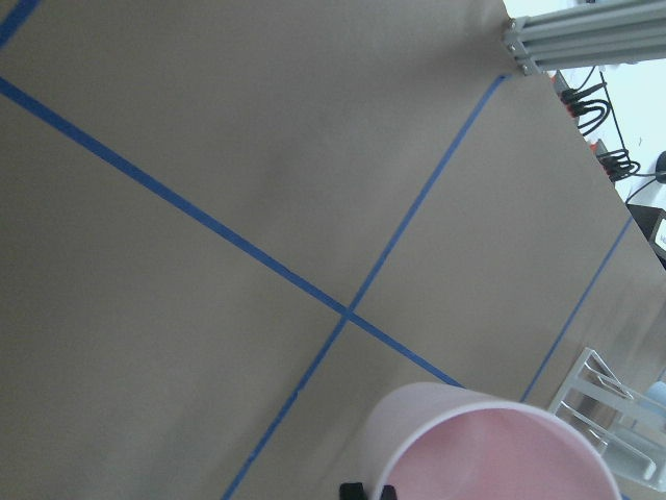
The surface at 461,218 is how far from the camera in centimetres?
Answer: 60.8 cm
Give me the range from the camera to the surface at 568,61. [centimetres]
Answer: 54.3 cm
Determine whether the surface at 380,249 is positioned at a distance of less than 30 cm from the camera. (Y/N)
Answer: N
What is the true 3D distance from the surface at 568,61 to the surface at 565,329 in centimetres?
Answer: 43.0 cm
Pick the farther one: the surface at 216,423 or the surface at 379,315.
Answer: the surface at 379,315
